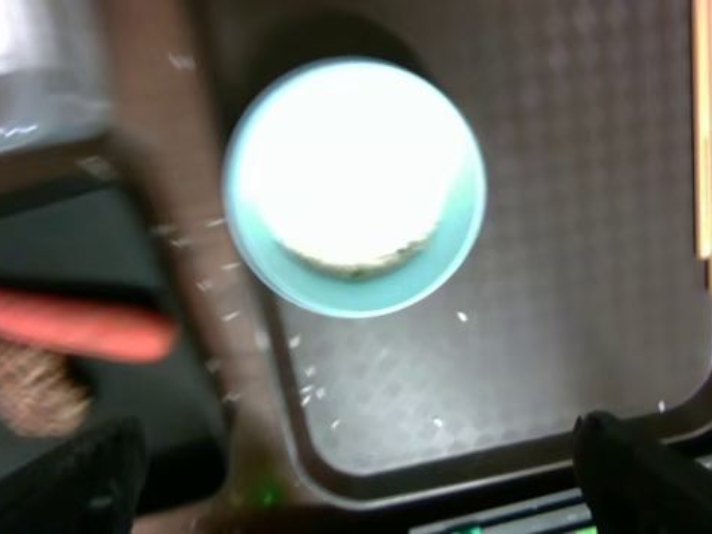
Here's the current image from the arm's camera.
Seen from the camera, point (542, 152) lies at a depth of 275 millimetres.
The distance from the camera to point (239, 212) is 232 millimetres.
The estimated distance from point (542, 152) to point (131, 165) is 230 millimetres.
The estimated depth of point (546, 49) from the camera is 262 millimetres.
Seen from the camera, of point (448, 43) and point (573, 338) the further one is point (573, 338).
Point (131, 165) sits 264 millimetres from the camera.
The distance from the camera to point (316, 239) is 264 millimetres.
